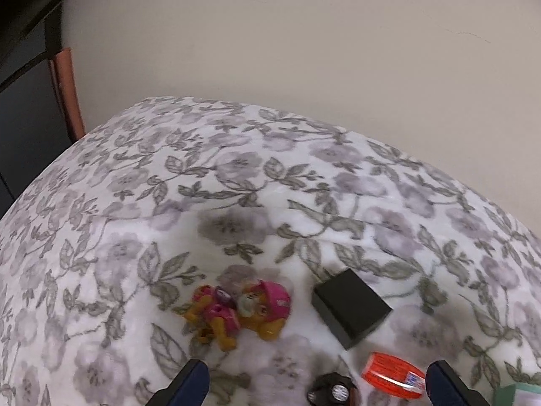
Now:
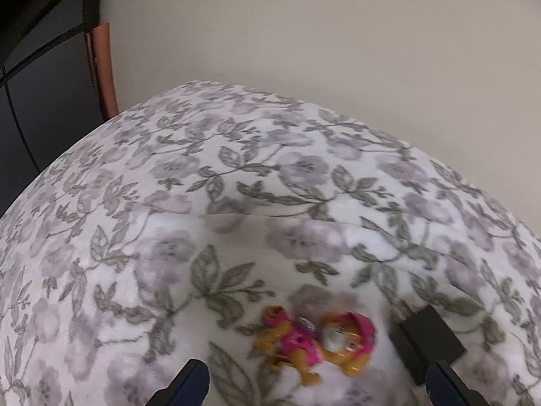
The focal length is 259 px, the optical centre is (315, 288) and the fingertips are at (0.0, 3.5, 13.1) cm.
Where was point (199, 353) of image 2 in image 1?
[144, 334]
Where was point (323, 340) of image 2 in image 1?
[239, 308]
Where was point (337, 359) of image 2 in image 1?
[253, 324]
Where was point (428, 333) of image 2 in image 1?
[346, 297]
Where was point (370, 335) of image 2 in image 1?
[280, 299]
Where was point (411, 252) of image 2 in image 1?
[335, 225]
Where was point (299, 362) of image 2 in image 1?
[218, 330]
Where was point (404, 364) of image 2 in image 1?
[329, 330]
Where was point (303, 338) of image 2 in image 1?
[221, 307]
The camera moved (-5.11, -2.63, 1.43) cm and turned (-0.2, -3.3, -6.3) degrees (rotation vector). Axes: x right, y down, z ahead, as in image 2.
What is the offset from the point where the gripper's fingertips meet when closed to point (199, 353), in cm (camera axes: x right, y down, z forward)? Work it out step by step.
Match in image 1: (144, 334)
Lens distortion: noticeable, but triangulation still works here
Without the rotation = (144, 334) rotated by (0.2, 3.3, 6.3) degrees = (161, 314)
Disparity in y = 314 - 353 = -39 px
Pixels from centre = 314 - 288 = 26 px
Depth = (focal length × move down - pixels from centre × move ahead) / disparity = (259 × (-2.63) - 26 × 1.43) / (-39) = (-681.17 - 37.18) / (-39) = -718.35 / (-39) = 18.4 cm
Right of the camera ≈ -9.1 cm
Down from the camera ≈ 5.1 cm
From the fingertips = (right, down, depth) - fingertips = (-9.1, 5.1, 18.4) - (0.0, 3.5, 13.1) = (-9.1, 1.6, 5.3) cm
If I closed now, would that point be between the fingertips? no
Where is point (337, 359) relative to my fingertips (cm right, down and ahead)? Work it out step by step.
Match in image 1: (253, 324)
Lens distortion: small
Without the rotation = (253, 324) rotated by (0.2, 3.3, 6.3) degrees = (265, 317)
Disparity in x = 265 - 337 = -72 px
Pixels from centre = 265 - 315 = -50 px
Depth = (focal length × move right - pixels from centre × move ahead) / disparity = (259 × (-5.11) - (-50) × 1.43) / (-72) = (-1323.49 - (-71.5)) / (-72) = -1251.99 / (-72) = 17.4 cm
Right of the camera = (x - centre x) × depth / focal length = (337 - 315) × 17.4 / 259 = 1.5 cm
Down from the camera = (y - centre y) × depth / focal length = (359 - 288) × 17.4 / 259 = 4.8 cm
From the fingertips = (right, down, depth) - fingertips = (1.5, 4.8, 17.4) - (0.0, 3.5, 13.1) = (1.5, 1.3, 4.3) cm
If I closed now, would that point be between the fingertips? no
